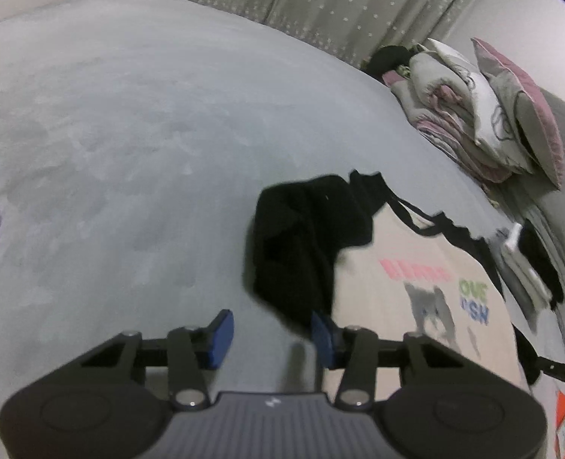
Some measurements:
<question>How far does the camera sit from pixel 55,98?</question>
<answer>20.8 centimetres.</answer>
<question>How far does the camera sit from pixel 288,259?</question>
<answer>18.3 centimetres.</answer>
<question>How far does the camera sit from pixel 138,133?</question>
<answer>22.8 centimetres.</answer>
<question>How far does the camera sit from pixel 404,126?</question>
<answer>77.3 centimetres.</answer>
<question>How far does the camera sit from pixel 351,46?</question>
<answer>184.5 centimetres.</answer>
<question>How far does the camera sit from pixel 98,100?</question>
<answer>23.5 centimetres.</answer>
